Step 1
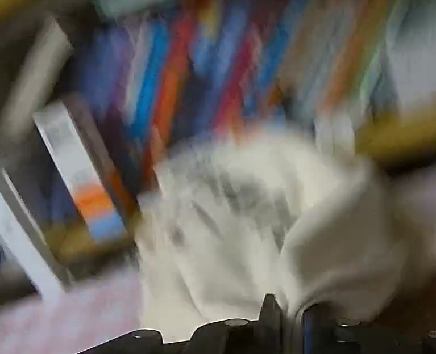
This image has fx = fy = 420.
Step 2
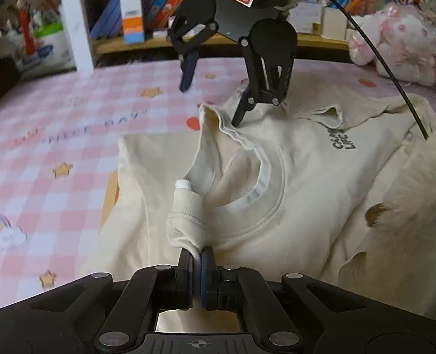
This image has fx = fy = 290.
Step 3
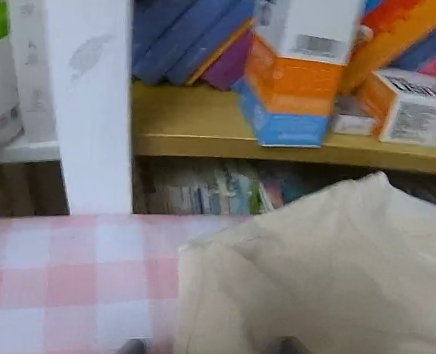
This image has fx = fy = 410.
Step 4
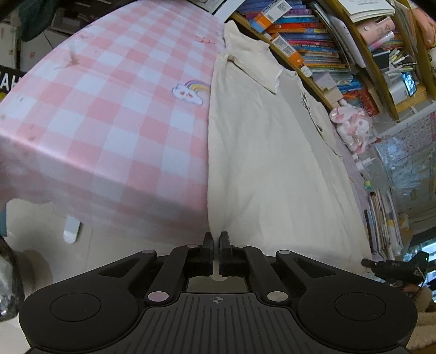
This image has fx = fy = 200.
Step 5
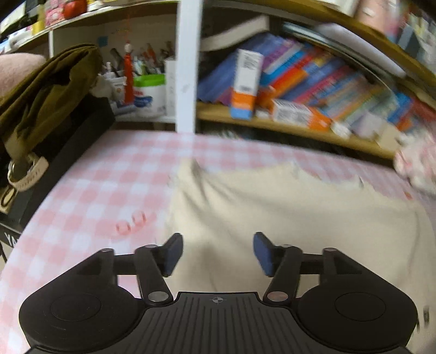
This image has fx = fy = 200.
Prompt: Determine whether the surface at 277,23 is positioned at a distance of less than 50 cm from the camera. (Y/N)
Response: Y

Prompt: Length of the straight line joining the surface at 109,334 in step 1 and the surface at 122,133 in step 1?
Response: 22.5 cm

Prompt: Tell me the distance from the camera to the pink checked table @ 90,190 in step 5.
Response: 26.1 cm

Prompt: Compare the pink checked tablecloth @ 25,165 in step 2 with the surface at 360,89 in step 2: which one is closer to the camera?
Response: the pink checked tablecloth @ 25,165 in step 2

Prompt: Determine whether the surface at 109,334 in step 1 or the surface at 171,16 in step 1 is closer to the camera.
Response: the surface at 109,334 in step 1

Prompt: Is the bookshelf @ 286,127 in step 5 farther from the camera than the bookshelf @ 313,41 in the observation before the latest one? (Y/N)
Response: N

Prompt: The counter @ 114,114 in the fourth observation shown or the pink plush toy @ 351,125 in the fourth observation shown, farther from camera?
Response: the pink plush toy

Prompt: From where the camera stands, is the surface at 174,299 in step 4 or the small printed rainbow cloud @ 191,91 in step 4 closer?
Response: the surface at 174,299 in step 4

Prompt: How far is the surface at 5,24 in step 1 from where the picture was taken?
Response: 42.9 cm

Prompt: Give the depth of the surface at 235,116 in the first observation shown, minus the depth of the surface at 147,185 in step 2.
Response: 23.5 cm

